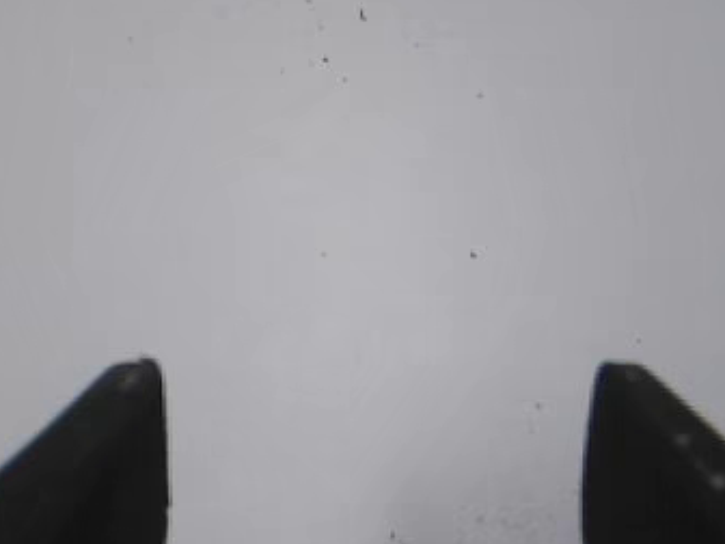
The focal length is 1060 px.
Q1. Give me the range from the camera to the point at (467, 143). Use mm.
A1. 365

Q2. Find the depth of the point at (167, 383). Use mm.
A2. 360

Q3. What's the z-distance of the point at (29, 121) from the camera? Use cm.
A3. 38.8

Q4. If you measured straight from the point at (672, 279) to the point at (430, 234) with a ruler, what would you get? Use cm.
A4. 8.0

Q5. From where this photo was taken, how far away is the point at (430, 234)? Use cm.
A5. 36.0

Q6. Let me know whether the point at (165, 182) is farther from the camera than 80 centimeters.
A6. No

